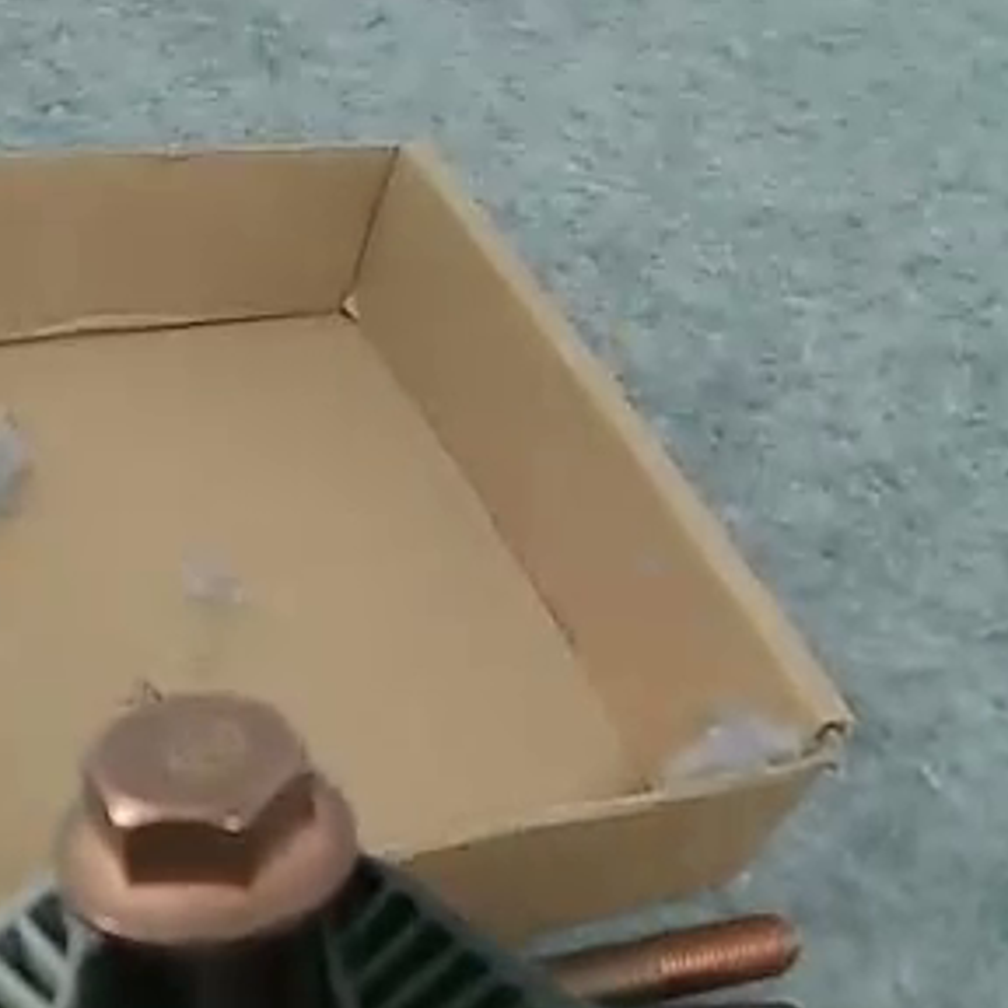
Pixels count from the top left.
The width across the copper bolt at (204, 838) works out to 20 millimeters.
The image puts the copper bolt at (204, 838) at a depth of 102 millimeters.
